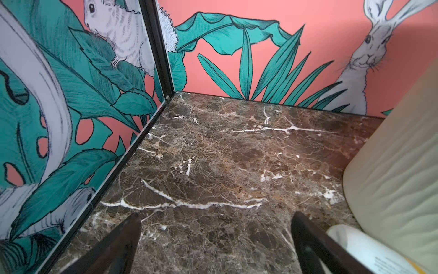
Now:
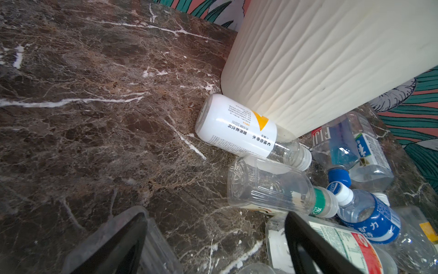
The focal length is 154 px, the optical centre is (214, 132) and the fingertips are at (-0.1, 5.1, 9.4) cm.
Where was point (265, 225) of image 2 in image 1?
out of view
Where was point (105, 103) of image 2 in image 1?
[233, 208]
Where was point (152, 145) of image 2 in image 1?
[271, 266]
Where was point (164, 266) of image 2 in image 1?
out of view
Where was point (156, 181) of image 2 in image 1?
out of view
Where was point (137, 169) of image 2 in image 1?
out of view
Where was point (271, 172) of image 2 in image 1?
out of view
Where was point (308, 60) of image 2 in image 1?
out of view
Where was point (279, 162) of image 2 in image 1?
out of view
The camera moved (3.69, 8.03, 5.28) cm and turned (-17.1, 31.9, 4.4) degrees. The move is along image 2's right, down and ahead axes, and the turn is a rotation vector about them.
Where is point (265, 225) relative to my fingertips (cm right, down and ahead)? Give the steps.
In image 1: out of view, so can't triangulate
Estimated depth ≈ 20.6 cm
Right of the camera ≈ 6.9 cm
Down from the camera ≈ 11.7 cm
From the fingertips = (right, down, depth) − fingertips = (6.9, 11.7, 20.6) − (-0.1, 5.1, 9.4) = (7.0, 6.6, 11.2) cm
Would the fingertips close on that exact spot? no
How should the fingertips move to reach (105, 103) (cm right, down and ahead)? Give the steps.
In image 1: (233, 208)
Lens distortion: small, but non-square pixels can throw off triangulation
Estimated depth ≈ 21.3 cm
Right of the camera ≈ -15.1 cm
Down from the camera ≈ -3.7 cm
From the fingertips = (right, down, depth) − fingertips = (-15.1, -3.7, 21.3) − (-0.1, 5.1, 9.4) = (-15.0, -8.8, 11.9) cm
Would the fingertips close on that exact spot? no
